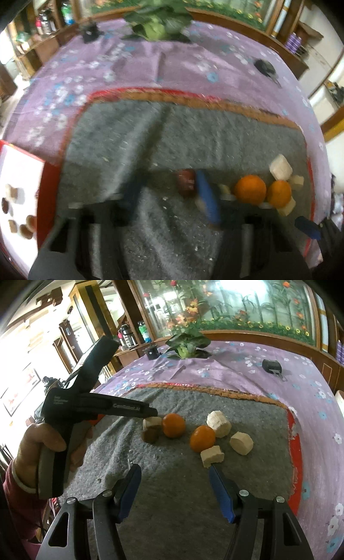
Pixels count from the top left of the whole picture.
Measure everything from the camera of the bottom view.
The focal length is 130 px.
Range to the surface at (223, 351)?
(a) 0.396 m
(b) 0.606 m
a
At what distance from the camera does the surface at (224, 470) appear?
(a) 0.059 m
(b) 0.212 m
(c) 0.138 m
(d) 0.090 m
c
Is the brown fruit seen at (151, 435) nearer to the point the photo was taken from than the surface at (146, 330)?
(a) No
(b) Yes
b
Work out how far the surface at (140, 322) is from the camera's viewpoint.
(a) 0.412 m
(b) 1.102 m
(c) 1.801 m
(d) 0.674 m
b
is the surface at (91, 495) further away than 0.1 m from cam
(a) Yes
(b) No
a
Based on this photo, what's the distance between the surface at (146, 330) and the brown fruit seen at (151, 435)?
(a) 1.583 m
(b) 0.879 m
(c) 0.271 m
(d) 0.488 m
a
